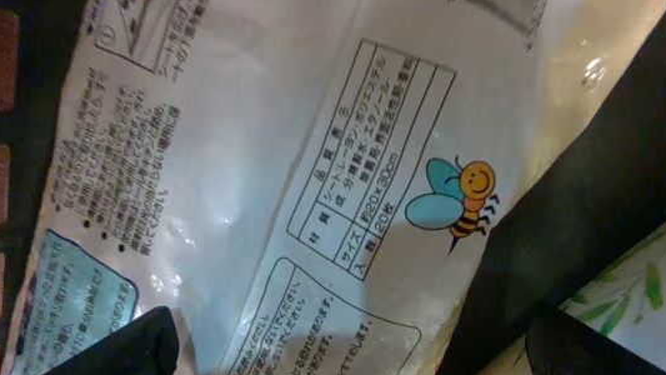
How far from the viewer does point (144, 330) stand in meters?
0.082

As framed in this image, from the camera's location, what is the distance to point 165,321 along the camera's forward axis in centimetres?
9.2

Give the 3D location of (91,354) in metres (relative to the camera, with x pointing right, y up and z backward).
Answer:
(-0.041, -0.029, -0.071)

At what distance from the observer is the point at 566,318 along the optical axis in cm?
8.0

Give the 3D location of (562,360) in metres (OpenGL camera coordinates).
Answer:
(0.046, -0.034, -0.078)

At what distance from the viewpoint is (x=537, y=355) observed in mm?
89

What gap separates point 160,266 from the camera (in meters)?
0.107

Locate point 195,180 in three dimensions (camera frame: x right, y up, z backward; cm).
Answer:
(-3.4, 0.2, -10.3)

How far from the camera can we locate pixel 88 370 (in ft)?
0.219

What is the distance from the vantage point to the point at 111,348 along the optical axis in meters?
0.074

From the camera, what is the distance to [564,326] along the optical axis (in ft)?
0.257

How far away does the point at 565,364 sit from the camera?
7.7 centimetres
